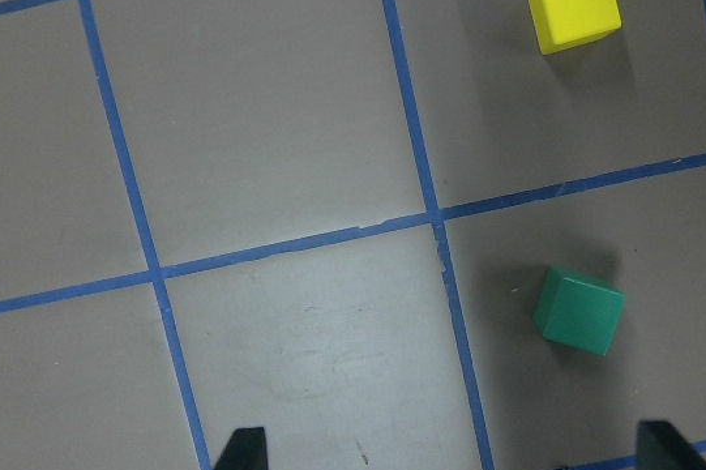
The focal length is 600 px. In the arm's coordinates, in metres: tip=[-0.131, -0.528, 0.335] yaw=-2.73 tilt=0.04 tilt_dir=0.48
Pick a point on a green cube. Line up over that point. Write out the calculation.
Green cube: at (580, 310)
Spot straight below the gripper: (432, 245)
Error right in the picture ≈ 0.110 m
Error up in the picture ≈ -0.044 m
Picture right, in the arm's axes = (cos(yaw), sin(yaw)) = (cos(-2.73), sin(-2.73)) = (-0.916, -0.400)
Picture up, in the arm's axes = (-sin(yaw), cos(yaw)) = (0.400, -0.916)
Move = error right × picture right + error up × picture up = 0.110 × (-0.916, -0.400) + (-0.044) × (0.400, -0.916) = (-0.118, -0.004) m
Goal = tip + move = (-0.131, -0.528) + (-0.118, -0.004) = (-0.249, -0.532) m
Distance to move = √((-0.118)² + (-0.004)²) = 0.118 m
Lined up before the move (within 0.02 m)? 0.118 ≥ 0.02, so no
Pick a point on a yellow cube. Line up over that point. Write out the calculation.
Yellow cube: at (577, 4)
Spot straight below the gripper: (432, 245)
Error right in the picture ≈ 0.102 m
Error up in the picture ≈ 0.178 m
Picture right, in the arm's axes = (cos(yaw), sin(yaw)) = (cos(-2.73), sin(-2.73)) = (-0.916, -0.400)
Picture up, in the arm's axes = (-sin(yaw), cos(yaw)) = (0.400, -0.916)
Move = error right × picture right + error up × picture up = 0.102 × (-0.916, -0.400) + 0.178 × (0.400, -0.916) = (-0.022, -0.204) m
Goal = tip + move = (-0.131, -0.528) + (-0.022, -0.204) = (-0.153, -0.732) m
Distance to move = √((-0.022)² + (-0.204)²) = 0.205 m
Lined up before the move (within 0.02 m)? 0.205 ≥ 0.02, so no
